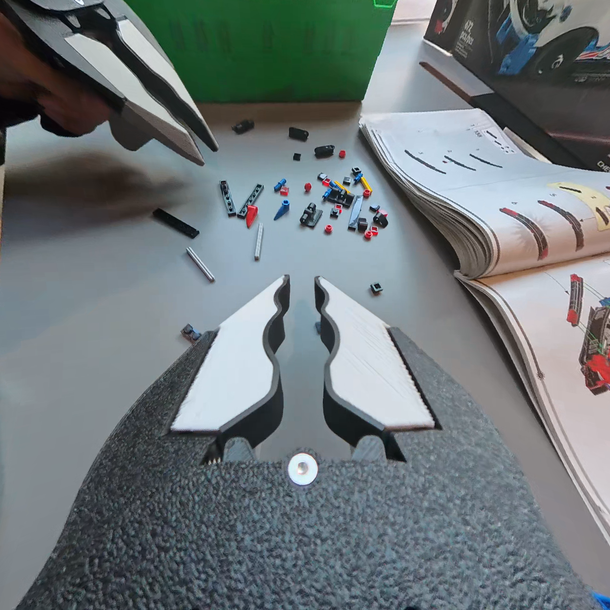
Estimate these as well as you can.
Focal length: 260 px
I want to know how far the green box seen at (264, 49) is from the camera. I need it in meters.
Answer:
0.288
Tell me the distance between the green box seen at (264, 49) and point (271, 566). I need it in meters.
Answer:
0.414
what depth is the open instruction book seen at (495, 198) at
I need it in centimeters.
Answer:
22.2
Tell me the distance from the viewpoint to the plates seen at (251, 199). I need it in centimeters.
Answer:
25.2
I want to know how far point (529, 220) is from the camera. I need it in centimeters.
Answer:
20.0
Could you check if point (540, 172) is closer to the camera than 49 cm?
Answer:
yep
